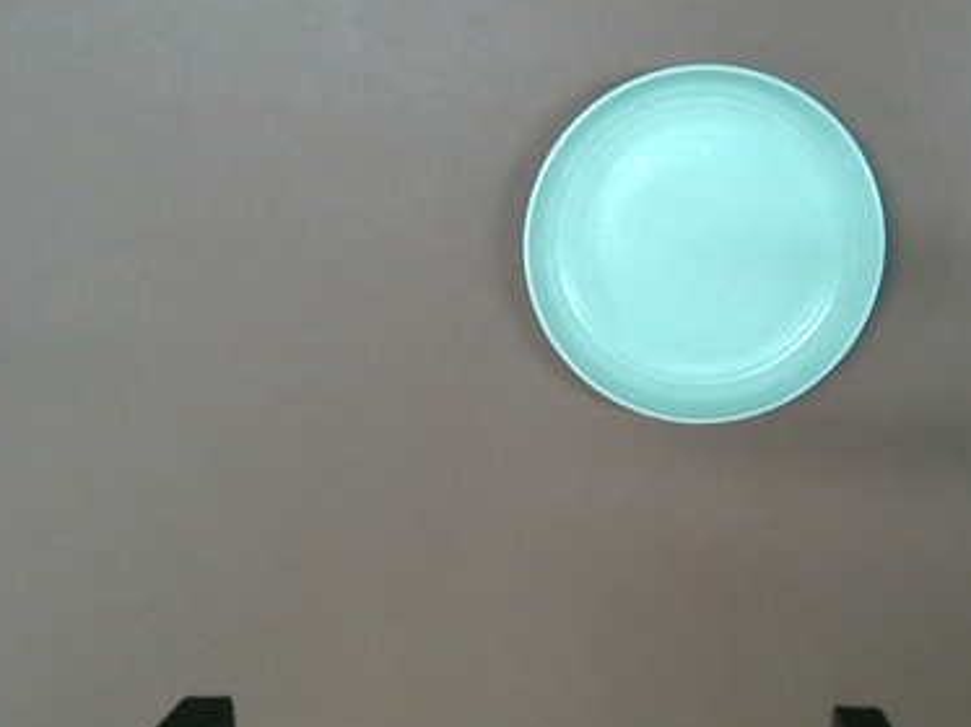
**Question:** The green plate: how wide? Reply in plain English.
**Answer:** For the green plate, the width is 7.8 inches.

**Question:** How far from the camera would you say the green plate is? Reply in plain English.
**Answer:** The depth of the green plate is 22.7 inches.

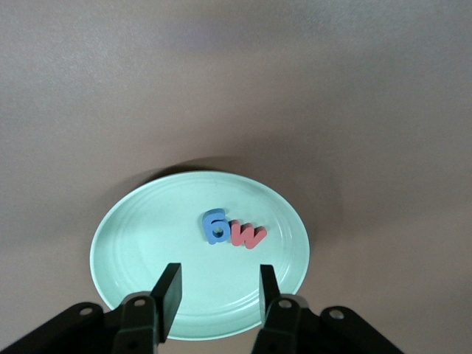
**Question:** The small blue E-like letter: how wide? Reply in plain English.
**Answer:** For the small blue E-like letter, the width is 0.9 inches.

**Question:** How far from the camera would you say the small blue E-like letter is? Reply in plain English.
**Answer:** The depth of the small blue E-like letter is 10.6 inches.

